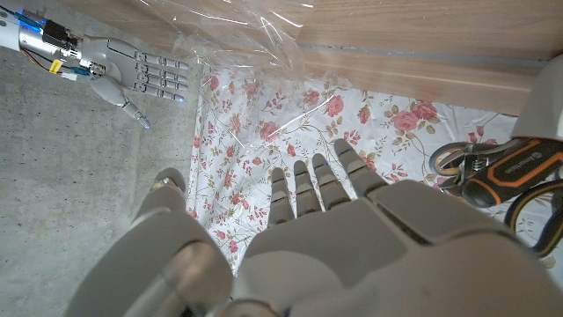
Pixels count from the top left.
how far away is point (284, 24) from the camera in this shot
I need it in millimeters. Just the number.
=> 334
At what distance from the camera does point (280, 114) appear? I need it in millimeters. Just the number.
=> 775
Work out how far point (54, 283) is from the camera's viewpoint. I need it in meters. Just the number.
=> 0.84
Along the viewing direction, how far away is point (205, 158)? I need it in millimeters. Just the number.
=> 1026
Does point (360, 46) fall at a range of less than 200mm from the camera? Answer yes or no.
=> no
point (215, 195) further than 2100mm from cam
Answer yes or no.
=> no
